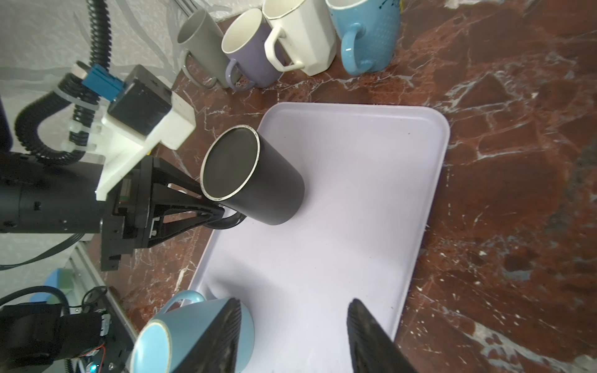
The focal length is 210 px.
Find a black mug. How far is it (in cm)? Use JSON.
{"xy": [249, 179], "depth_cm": 19.4}
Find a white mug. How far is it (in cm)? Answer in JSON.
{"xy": [299, 20], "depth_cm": 26.7}
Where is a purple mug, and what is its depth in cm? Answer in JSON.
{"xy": [245, 55], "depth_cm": 34.8}
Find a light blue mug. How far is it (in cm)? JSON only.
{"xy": [171, 333], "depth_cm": 19.2}
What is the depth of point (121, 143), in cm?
14.7
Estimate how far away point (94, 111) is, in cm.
12.9
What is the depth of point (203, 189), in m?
0.215
